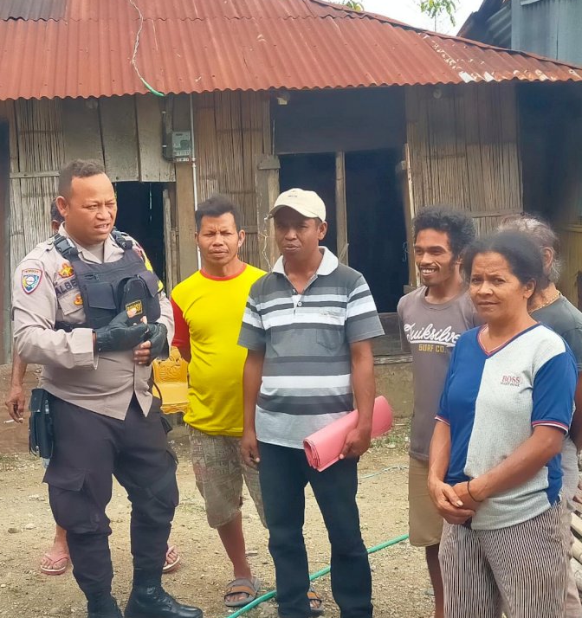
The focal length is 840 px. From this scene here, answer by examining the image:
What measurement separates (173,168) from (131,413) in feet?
14.0

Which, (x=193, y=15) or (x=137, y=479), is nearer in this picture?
(x=137, y=479)

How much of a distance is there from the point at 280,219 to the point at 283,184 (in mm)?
6867

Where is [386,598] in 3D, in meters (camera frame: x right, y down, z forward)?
(0.46, 1.38, 4.02)

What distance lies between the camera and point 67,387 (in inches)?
136

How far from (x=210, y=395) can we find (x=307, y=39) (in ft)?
16.1

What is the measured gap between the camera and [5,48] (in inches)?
282

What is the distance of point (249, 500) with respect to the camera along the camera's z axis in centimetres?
588

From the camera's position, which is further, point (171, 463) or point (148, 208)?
point (148, 208)

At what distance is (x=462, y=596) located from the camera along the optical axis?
2.63 meters

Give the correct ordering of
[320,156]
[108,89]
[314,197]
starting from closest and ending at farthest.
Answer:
[314,197] → [108,89] → [320,156]

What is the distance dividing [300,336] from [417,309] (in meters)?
0.48

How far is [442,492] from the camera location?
8.55 ft

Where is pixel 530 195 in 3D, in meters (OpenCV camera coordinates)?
(2.60, -1.24, 9.13)

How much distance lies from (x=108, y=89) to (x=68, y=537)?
4.20 m

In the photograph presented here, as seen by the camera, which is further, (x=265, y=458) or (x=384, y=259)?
(x=384, y=259)

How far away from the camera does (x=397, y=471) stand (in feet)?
21.3

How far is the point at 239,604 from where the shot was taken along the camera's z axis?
154 inches

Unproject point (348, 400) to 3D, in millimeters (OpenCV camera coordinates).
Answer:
(227, 361, 3322)

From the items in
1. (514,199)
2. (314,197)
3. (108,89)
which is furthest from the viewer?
(514,199)

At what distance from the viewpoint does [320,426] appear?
3260 millimetres

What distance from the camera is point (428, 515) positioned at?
10.9 ft

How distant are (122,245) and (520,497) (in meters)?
2.01
